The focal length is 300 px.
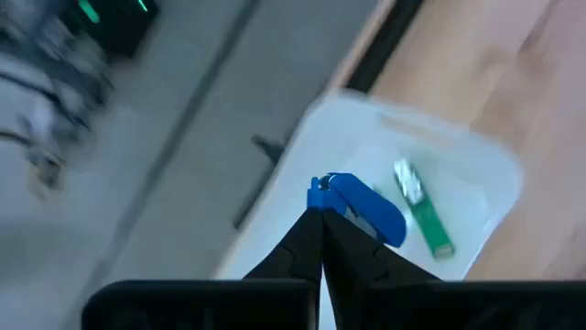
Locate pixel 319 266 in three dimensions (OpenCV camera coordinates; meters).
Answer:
(0.005, 0.022, 0.065)

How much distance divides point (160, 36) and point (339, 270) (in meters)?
2.61

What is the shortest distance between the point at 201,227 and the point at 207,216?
0.07m

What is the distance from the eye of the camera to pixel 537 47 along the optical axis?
23.0 centimetres

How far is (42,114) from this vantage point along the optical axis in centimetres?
257.4

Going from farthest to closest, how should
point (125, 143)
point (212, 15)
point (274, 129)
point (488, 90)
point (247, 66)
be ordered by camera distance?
point (125, 143)
point (212, 15)
point (247, 66)
point (274, 129)
point (488, 90)

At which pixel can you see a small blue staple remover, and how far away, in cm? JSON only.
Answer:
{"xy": [366, 208], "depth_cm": 11.8}

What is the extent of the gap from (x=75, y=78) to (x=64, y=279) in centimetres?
150.7

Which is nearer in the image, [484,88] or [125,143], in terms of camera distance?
[484,88]

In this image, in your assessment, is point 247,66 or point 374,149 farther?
point 247,66

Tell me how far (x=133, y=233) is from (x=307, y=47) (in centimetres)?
151.0

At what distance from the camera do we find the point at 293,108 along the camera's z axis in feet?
4.76

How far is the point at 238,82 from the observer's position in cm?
169.0

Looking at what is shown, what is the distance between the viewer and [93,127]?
2.40 meters

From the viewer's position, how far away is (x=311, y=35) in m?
1.50

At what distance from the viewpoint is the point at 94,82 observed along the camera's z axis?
2.42m

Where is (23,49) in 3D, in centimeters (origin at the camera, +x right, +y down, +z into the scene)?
(-186.3, -81.5, 201.7)

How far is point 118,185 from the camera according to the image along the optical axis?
2.04 metres
